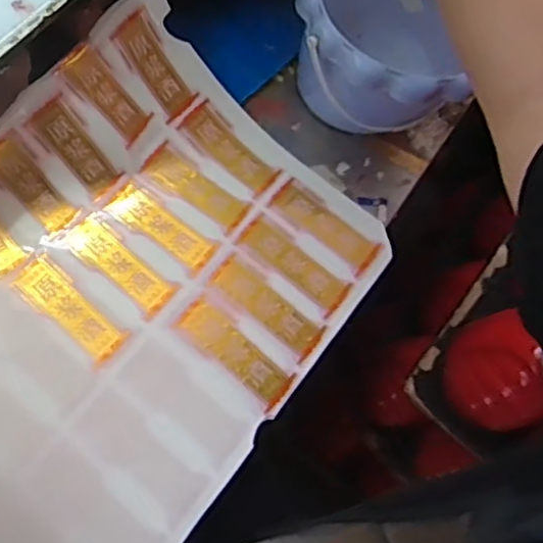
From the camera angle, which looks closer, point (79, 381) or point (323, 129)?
point (79, 381)

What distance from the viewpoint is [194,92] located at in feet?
1.702

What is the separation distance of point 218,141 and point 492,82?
0.241m

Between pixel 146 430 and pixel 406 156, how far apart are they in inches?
13.12

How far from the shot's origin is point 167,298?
472mm

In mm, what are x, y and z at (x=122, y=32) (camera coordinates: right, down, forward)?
(-116, -188, 455)

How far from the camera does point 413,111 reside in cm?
50.7

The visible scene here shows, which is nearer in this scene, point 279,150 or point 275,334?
point 275,334

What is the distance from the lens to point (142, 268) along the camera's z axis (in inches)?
18.73

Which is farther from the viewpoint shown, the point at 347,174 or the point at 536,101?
the point at 347,174

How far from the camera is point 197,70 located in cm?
51.4

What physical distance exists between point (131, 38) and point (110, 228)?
153 millimetres

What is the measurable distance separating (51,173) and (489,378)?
434 mm

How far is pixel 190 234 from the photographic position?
1.628 feet

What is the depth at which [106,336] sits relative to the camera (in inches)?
17.80

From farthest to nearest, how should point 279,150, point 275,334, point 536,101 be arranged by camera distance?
point 279,150
point 275,334
point 536,101

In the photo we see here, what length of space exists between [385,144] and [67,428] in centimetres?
36.8

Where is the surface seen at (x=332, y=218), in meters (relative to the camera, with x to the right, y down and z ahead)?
(0.044, -0.046, 0.542)

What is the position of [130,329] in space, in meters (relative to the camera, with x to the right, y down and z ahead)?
(-0.109, 0.043, 0.459)

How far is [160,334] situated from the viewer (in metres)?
0.464

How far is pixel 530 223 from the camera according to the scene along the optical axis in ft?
1.167

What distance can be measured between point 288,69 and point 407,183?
14.8cm

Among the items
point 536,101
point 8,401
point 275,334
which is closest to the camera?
point 536,101
